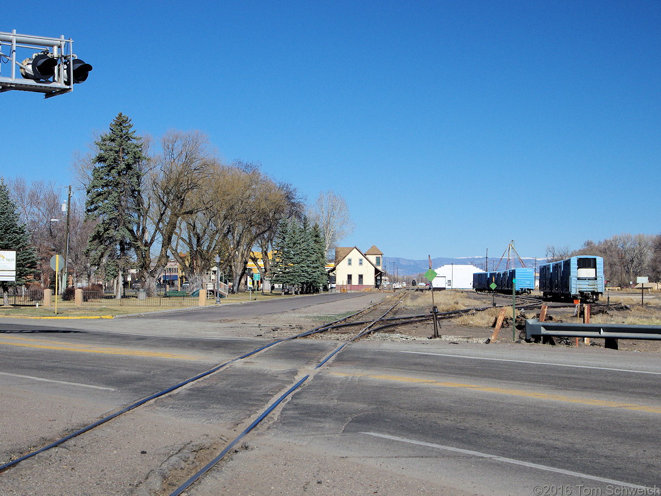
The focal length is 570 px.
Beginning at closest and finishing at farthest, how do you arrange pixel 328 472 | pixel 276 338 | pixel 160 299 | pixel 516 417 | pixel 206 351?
pixel 328 472 < pixel 516 417 < pixel 206 351 < pixel 276 338 < pixel 160 299

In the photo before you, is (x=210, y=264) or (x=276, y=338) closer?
(x=276, y=338)

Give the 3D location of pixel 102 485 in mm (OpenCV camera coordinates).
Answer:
(-2085, 2168, 5199)

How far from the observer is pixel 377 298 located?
2635 inches

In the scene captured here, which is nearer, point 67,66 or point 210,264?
point 67,66

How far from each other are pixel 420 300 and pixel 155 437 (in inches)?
1969

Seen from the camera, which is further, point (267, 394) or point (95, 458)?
point (267, 394)

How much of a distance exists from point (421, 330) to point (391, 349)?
8.31m

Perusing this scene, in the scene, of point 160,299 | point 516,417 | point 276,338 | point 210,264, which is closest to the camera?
point 516,417

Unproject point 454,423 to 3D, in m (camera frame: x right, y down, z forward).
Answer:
(1.63, 2.31, 7.48)

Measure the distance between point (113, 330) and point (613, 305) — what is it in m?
35.2

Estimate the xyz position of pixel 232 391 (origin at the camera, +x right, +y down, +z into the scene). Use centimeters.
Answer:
(-162, 238, 947)

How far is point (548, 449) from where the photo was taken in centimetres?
638

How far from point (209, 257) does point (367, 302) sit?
18.0 m

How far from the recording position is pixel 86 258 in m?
74.6

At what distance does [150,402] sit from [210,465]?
326 centimetres

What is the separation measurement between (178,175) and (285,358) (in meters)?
43.5

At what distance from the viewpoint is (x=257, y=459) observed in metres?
5.95

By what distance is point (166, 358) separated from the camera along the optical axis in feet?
43.8

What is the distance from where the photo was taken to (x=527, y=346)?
16.6 meters

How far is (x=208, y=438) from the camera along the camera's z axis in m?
6.68

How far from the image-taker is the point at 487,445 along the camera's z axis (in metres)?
6.52

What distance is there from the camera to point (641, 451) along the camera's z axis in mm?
6293
